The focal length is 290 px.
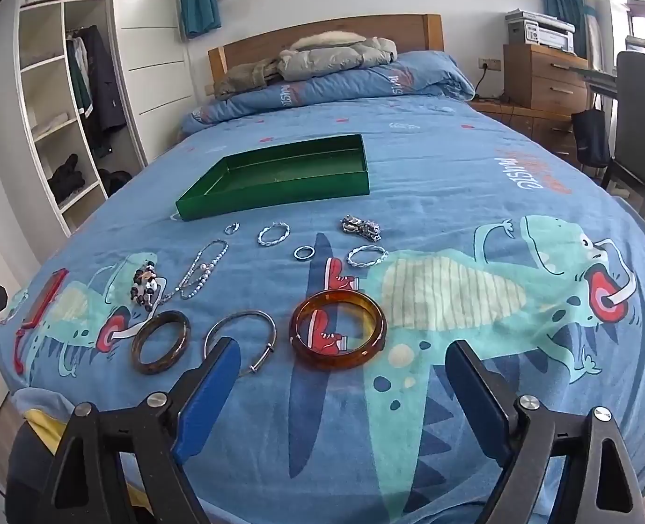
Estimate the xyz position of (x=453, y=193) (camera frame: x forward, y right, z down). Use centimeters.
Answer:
(35.3, 17.6, -9.3)

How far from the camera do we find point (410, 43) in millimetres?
1358

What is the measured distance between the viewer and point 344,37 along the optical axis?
1.220 metres

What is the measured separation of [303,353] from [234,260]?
0.156 meters

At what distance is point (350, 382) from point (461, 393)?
114 mm

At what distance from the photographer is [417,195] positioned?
360mm

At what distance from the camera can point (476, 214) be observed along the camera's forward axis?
0.999 ft

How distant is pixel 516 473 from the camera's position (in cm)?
3.8

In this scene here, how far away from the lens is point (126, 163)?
4.626 feet

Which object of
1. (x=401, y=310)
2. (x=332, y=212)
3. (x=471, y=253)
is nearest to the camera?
(x=401, y=310)

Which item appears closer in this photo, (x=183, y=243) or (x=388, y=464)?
(x=388, y=464)

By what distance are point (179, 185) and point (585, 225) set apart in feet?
2.491

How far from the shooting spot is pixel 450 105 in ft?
3.176

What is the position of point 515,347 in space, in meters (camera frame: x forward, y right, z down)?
(0.175, 0.144, 0.065)

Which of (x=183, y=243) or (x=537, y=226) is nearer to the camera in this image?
(x=537, y=226)

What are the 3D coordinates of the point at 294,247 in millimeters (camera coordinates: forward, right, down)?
(313, -30, -15)

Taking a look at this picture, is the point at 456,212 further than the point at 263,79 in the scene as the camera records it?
No

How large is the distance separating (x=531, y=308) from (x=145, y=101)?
1.949 meters

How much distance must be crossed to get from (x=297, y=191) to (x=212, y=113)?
4.296 ft

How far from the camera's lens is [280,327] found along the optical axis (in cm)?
23.7

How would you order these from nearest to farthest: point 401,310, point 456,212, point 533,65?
point 401,310 < point 456,212 < point 533,65

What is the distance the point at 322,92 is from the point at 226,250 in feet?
3.973

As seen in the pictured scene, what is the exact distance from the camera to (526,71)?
43.14 inches
